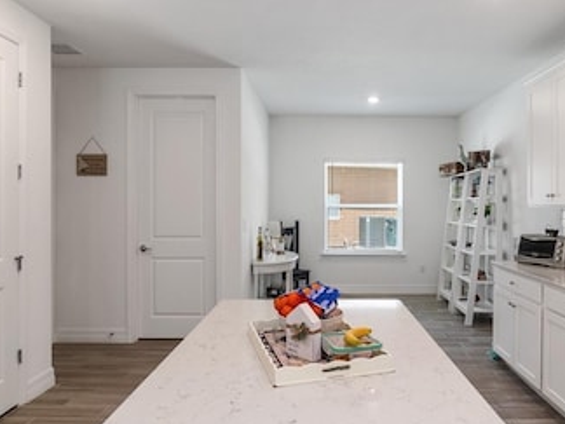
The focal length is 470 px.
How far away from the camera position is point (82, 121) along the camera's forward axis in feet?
14.8

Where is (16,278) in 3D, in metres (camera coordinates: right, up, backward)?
(-1.68, -0.42, -3.20)

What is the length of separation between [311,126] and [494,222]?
114 inches

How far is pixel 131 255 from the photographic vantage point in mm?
4488

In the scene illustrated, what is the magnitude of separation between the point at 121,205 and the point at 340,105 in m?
2.98

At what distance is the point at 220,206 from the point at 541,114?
9.32ft

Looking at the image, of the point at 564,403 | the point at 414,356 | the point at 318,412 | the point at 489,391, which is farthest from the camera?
the point at 489,391

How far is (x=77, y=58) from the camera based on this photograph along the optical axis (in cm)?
422

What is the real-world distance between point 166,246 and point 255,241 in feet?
3.43

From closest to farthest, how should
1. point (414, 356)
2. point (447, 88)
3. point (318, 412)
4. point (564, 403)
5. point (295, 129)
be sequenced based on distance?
point (318, 412)
point (414, 356)
point (564, 403)
point (447, 88)
point (295, 129)

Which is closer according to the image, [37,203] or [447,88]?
[37,203]

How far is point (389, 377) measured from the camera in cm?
134

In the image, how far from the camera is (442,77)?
449 centimetres

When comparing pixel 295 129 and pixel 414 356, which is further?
pixel 295 129

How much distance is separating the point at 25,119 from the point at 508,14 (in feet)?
10.6

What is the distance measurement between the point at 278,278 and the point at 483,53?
11.5 feet

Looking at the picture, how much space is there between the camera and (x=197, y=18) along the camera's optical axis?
3.17m

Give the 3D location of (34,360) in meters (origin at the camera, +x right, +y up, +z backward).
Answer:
(-1.67, -1.01, -3.42)

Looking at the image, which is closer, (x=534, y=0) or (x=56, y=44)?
(x=534, y=0)

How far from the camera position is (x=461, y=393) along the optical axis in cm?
122

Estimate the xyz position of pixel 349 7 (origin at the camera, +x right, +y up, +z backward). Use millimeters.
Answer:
(435, 1285, -2896)

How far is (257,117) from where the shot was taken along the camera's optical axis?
5.46 metres

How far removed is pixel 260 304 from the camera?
2367mm
